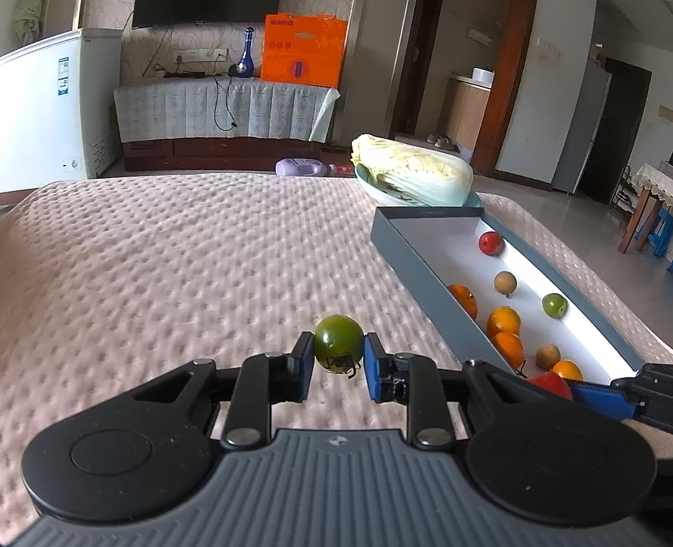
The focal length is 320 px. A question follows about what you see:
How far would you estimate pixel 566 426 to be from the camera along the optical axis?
0.181 ft

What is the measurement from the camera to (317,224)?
393 mm

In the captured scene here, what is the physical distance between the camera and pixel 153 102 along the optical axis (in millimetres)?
1340

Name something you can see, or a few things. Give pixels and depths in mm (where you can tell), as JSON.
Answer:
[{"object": "orange bag", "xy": [304, 52], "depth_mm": 1350}, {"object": "blue bottle", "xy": [246, 54], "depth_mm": 1514}, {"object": "napa cabbage", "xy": [414, 171], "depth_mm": 452}, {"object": "green tomato", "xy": [338, 348], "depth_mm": 147}, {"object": "box", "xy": [410, 257], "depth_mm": 303}, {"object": "red apple", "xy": [552, 383]}]

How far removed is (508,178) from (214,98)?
8.143 ft

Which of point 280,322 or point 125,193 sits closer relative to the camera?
point 280,322

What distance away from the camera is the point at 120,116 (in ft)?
4.34

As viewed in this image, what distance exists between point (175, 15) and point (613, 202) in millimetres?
4993

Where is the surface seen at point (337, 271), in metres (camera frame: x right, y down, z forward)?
(0.001, -0.002, 0.323)

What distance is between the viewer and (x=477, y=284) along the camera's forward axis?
0.34 m

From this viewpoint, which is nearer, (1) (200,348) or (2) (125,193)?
(1) (200,348)

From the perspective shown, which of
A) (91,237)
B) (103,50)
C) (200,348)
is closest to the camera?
(200,348)

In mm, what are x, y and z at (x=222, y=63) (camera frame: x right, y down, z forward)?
(-717, -1306, 1620)

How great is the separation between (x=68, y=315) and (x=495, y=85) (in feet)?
9.71

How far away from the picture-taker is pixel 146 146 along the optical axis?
148.2 cm

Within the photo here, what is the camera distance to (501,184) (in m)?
2.49

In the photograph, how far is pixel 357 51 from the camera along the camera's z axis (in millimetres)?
1705

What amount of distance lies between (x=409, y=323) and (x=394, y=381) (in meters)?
0.18
